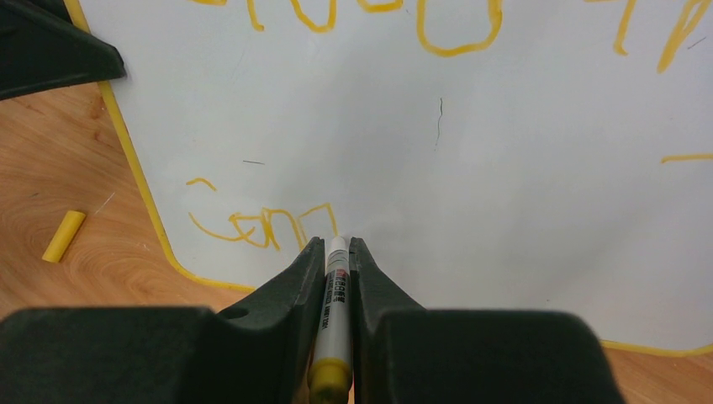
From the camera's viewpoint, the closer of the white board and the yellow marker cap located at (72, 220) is the white board.
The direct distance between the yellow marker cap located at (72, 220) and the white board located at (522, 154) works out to 322 mm.
